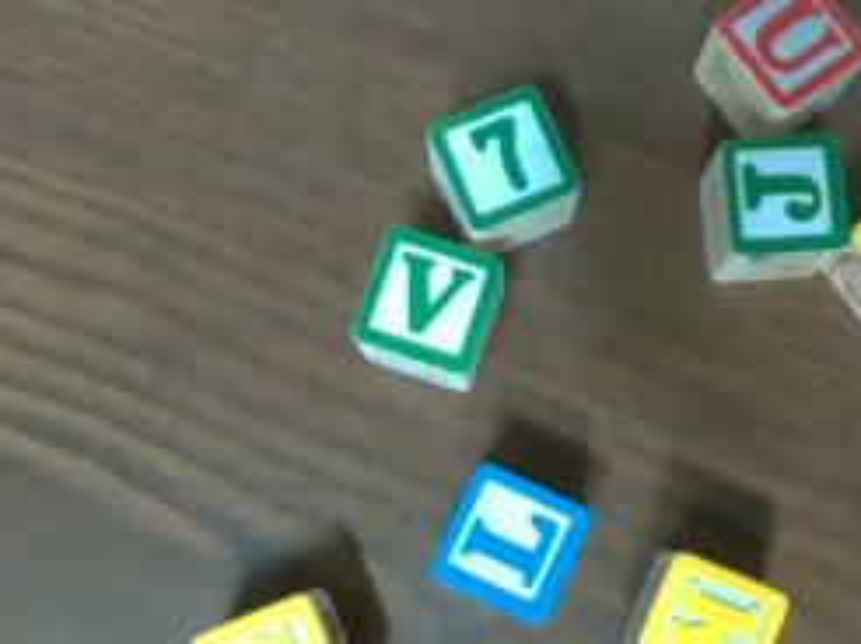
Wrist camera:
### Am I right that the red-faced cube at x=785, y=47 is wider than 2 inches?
No

